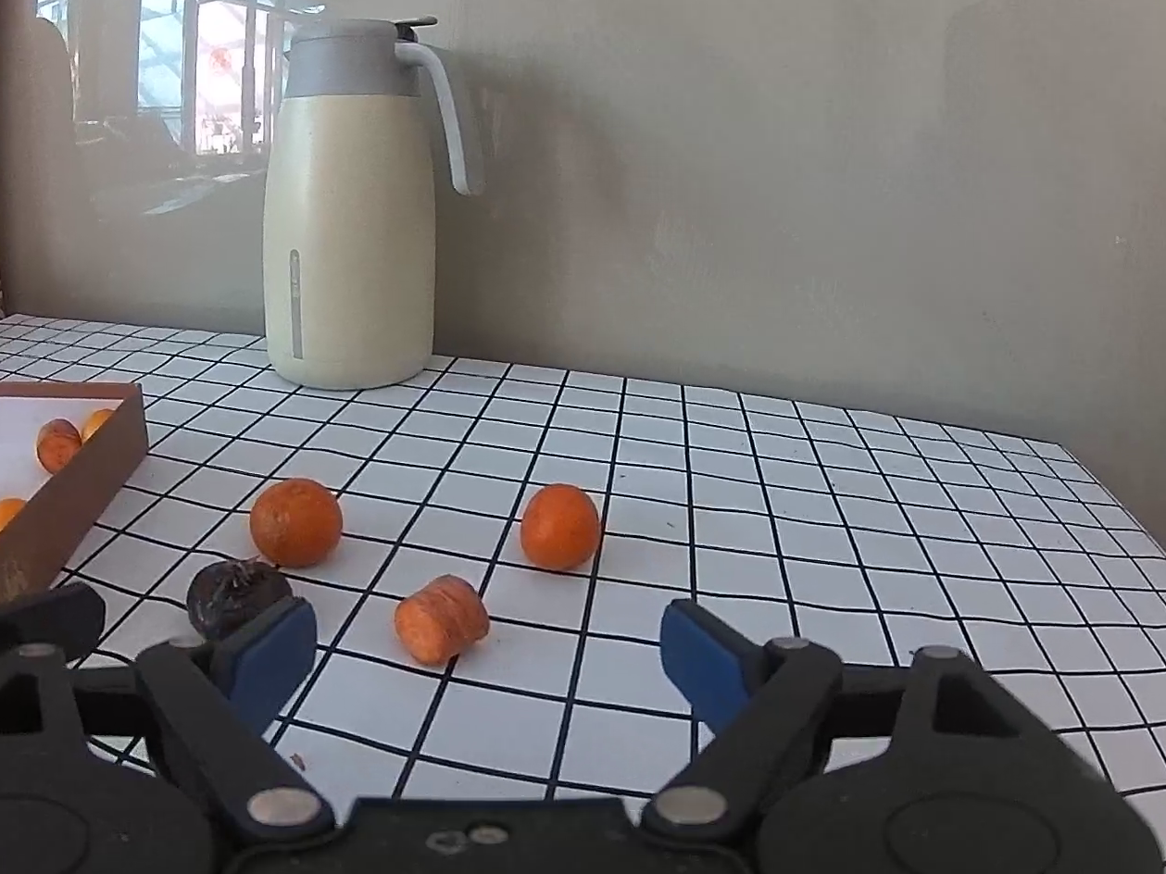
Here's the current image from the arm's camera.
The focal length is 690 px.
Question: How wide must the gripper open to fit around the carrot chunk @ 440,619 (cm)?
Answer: Close to 3.5 centimeters.

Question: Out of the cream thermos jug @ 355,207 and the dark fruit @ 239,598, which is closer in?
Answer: The dark fruit is the nearer one.

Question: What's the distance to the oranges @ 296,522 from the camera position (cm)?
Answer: Estimated at 29.6 centimeters.

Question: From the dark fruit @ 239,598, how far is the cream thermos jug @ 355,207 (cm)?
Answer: I'd say 30.3 centimeters.

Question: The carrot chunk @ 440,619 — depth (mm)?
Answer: Depth: 251 millimeters.

